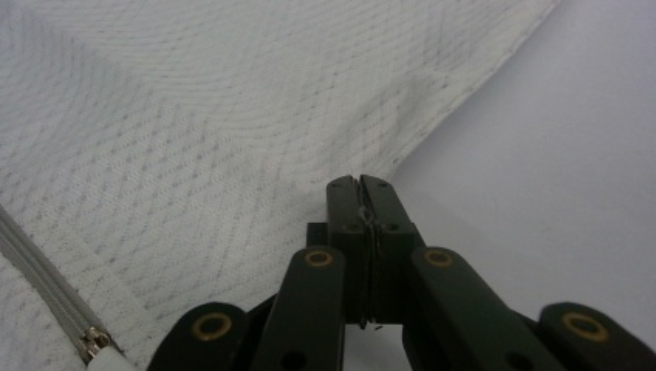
Question: What's the straight distance from the spot at (98, 195) over to the spot at (164, 311)? Give it in inches.
Answer: 1.8 inches.

Question: How much distance separates the camera from the spot at (164, 311)? Give it in inches.
Answer: 3.5 inches.

Question: How far away from the viewer does the spot at (98, 195) sit? Give it in inches.
Answer: 4.2 inches.

Question: please estimate depth for the spot at (133, 203)
Give it in inches.
Answer: 4.1 inches.

Question: Which sits in front relative to the camera, the spot at (500, 57) or the spot at (367, 328)?
Answer: The spot at (367, 328).

Question: Quick one: depth of the spot at (313, 243)? Give it in inches.
Answer: 3.3 inches.

Question: Give me the depth of the spot at (348, 64). Give it in inches.
Answer: 5.6 inches.

